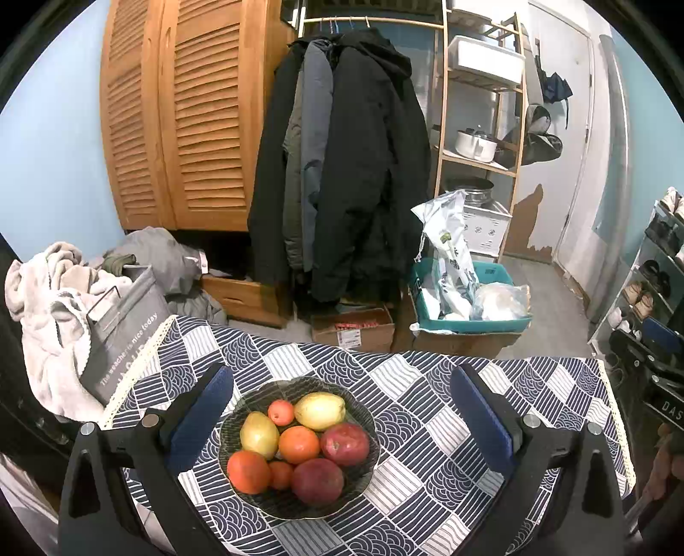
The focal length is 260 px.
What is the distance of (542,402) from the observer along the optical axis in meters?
0.399

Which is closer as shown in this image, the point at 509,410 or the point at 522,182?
the point at 509,410

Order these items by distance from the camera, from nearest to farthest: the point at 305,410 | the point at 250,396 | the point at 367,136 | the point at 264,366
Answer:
the point at 305,410, the point at 250,396, the point at 264,366, the point at 367,136

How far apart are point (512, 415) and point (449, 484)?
36.8 centimetres

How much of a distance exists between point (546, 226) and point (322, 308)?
172.1cm

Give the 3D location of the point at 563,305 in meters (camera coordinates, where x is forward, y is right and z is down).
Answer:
(1.213, 1.416, 0.108)

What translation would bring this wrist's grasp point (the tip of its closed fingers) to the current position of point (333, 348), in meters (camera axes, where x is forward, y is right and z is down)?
(0.381, -0.014, 0.084)

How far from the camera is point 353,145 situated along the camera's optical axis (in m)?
0.530

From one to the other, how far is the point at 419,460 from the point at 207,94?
97.3 cm

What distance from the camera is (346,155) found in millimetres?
537

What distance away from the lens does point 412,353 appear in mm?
499

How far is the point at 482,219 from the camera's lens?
30.00 inches

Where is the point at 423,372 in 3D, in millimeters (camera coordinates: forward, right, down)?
(458, 155, 157)

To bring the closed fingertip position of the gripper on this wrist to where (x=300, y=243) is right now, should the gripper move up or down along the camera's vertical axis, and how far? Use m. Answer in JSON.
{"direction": "up", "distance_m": 0.152}

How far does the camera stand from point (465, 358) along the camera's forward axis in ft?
1.569

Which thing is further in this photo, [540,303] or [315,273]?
[540,303]

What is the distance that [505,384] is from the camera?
1.440 ft

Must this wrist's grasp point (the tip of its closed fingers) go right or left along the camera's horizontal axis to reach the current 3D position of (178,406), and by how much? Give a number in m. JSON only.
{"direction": "left", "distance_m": 0.056}

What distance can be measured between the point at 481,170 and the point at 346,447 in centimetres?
112.0

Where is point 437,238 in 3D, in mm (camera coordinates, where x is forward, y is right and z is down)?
(600, 238, -121)

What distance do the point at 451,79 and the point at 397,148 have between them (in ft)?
1.912

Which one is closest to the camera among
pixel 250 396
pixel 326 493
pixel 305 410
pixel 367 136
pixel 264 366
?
pixel 326 493

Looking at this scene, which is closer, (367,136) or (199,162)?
(367,136)

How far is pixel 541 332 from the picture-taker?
3.444 feet

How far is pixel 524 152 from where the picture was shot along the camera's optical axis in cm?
67.7

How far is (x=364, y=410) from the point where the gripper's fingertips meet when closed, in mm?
293

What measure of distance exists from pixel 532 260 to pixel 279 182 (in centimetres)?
192.0
